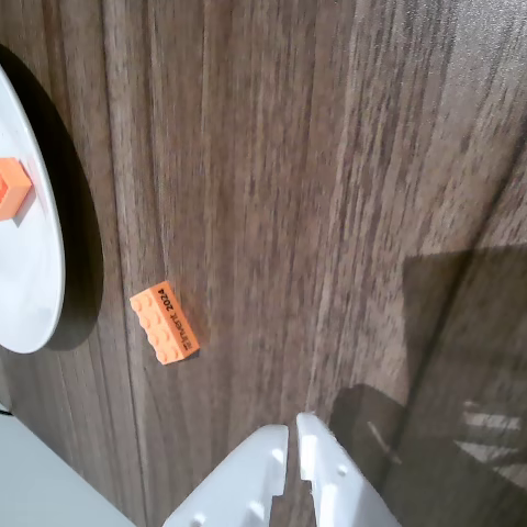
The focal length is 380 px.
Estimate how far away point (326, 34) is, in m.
0.102
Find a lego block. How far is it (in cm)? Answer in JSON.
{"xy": [172, 339], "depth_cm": 16.9}
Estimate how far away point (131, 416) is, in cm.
23.9
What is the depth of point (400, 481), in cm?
13.4
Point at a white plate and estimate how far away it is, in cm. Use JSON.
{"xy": [1, 268], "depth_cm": 26.2}
